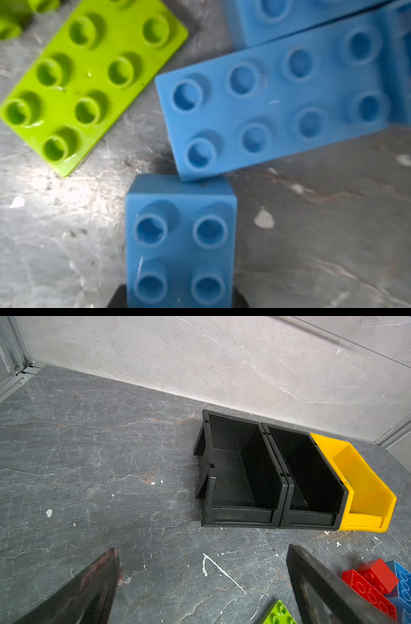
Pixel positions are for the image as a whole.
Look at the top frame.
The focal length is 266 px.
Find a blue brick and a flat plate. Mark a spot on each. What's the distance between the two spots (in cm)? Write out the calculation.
Blue brick: pixel (181, 238), depth ≈ 7.5 cm
Flat plate: pixel (95, 66), depth ≈ 8.6 cm
Gap across the image ≈ 5.6 cm
Depth gap = 8.6 - 7.5 = 1.1 cm
Distance = sqrt(gap across the image^2 + depth gap^2) = sqrt(5.6^2 + 1.1^2) = 5.7 cm
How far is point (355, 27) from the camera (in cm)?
7.3
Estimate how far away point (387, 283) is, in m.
0.106
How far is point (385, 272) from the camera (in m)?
0.106
